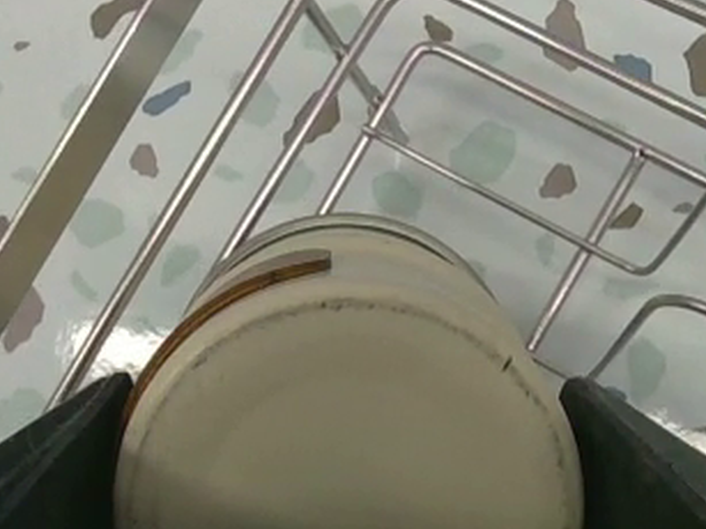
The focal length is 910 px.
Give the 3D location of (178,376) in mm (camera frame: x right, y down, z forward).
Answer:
(-22, 14, 115)

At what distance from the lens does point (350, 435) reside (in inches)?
4.44

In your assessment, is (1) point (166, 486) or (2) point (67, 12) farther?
(2) point (67, 12)

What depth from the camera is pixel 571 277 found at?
9.52 inches

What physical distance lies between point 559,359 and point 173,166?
124mm

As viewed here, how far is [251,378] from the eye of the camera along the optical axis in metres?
0.113

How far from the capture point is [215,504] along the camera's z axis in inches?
4.52

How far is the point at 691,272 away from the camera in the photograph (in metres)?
0.238

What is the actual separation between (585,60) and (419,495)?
151 mm

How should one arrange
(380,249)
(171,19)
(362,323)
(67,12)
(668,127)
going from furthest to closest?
(67,12)
(668,127)
(171,19)
(380,249)
(362,323)

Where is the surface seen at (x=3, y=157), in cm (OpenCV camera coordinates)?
(-10.8, -3.3, 28.0)

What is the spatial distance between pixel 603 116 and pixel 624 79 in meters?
0.024

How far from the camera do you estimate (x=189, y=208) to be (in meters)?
0.266

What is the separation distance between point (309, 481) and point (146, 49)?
8.1cm

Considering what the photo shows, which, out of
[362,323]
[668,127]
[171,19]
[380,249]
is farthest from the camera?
[668,127]

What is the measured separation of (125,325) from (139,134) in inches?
2.26

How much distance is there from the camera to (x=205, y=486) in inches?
4.53

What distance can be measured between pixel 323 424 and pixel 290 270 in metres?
0.022

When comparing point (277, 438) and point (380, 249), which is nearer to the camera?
point (277, 438)

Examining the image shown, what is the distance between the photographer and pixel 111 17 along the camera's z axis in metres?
0.281

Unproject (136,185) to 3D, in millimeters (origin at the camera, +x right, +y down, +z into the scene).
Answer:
(-64, -23, 270)

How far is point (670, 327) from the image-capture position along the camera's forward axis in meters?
0.236

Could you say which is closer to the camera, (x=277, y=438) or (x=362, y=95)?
(x=277, y=438)
